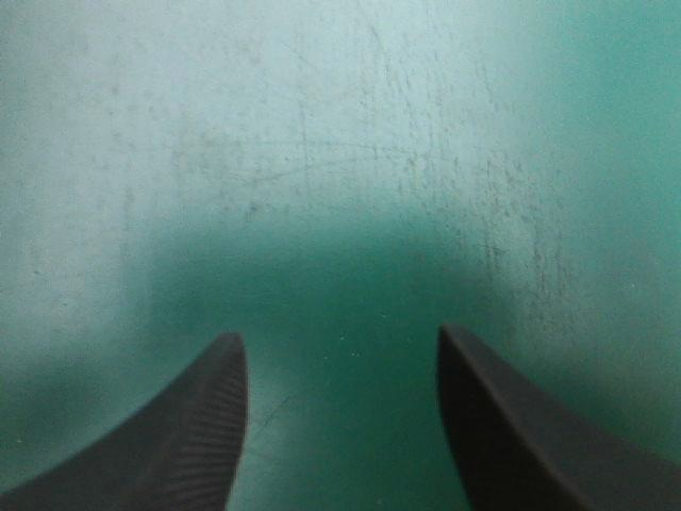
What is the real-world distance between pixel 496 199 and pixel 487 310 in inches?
3.28

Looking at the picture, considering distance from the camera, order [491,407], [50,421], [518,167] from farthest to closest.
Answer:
[518,167] → [50,421] → [491,407]

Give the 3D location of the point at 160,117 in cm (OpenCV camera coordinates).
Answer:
(-8.1, -5.2, 24.5)

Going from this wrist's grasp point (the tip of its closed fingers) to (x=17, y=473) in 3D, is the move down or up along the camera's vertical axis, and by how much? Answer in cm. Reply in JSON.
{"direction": "down", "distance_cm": 5.5}

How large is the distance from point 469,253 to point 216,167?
6.96 inches

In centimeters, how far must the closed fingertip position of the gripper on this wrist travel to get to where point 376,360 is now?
17.2

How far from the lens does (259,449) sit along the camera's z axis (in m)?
0.24

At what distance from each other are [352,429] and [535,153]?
26.2cm

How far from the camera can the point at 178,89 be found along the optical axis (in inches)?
9.96

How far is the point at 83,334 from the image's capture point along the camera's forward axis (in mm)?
208

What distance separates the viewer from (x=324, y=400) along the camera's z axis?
0.866 ft

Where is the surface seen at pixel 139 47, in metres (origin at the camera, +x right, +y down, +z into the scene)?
(-0.091, -0.085, 0.246)

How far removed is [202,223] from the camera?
24.6cm

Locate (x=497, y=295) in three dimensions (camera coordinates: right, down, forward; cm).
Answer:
(10.7, 4.4, 35.2)

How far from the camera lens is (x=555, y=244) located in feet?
1.33

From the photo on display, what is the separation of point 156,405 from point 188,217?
0.17 m

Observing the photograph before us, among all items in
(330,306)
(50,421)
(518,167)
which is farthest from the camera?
(518,167)

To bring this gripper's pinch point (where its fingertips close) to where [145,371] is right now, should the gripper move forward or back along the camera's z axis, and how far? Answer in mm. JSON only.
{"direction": "forward", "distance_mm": 99}

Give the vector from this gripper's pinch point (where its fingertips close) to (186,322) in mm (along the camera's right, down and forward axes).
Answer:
(-67, 9, 113)

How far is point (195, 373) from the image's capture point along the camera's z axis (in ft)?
0.32

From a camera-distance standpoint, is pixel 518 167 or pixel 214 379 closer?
pixel 214 379

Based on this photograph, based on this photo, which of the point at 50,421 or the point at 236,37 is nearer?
the point at 50,421

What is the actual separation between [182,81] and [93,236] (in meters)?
0.09

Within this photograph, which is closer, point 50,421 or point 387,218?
point 50,421

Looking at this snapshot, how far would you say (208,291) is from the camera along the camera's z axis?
24.1 cm

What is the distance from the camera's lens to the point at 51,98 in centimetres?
22.0

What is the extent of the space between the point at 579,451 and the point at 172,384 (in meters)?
0.07
